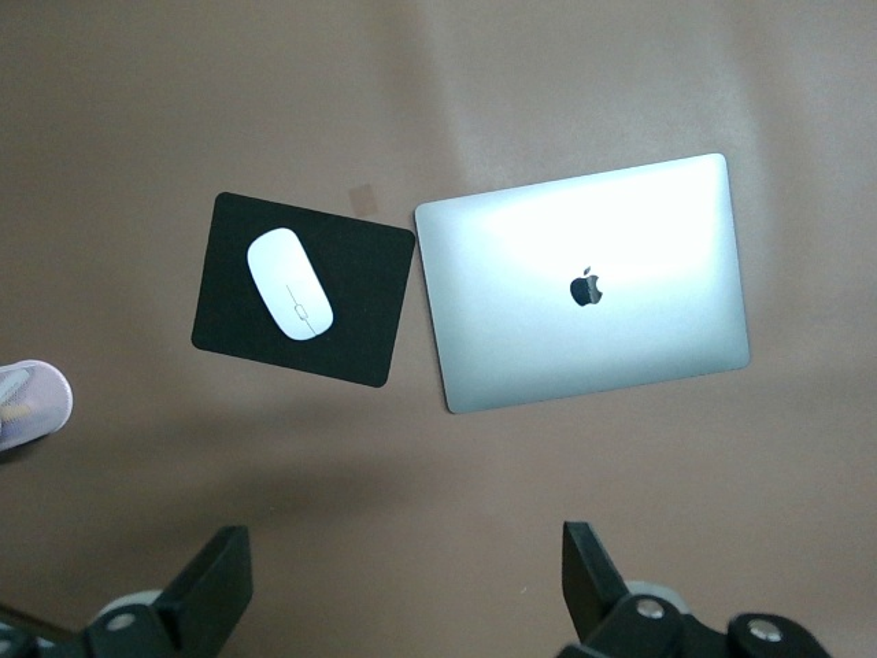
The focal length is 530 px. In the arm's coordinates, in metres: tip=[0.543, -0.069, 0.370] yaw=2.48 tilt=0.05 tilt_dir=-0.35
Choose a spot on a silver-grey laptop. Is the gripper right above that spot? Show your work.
Silver-grey laptop: pixel (585, 284)
Going straight down, the gripper lands at: (451, 358)
Error right in the image: about 0.134 m
Error up in the image: about 0.072 m
Image right, in the arm's axes = (cos(yaw), sin(yaw)) = (cos(2.48), sin(2.48)) = (-0.789, 0.614)
Image up, in the arm's axes = (-sin(yaw), cos(yaw)) = (-0.614, -0.789)
Move = error right * image right + error up * image up = 0.134 * (-0.789, 0.614) + 0.072 * (-0.614, -0.789) = (-0.150, 0.025) m
New position = tip + move = (0.543, -0.069) + (-0.150, 0.025) = (0.393, -0.044) m
Length of the move = sqrt((-0.150)^2 + 0.025^2) = 0.152 m
Lined up (within 0.02 m)? 0.152 >= 0.02, so no
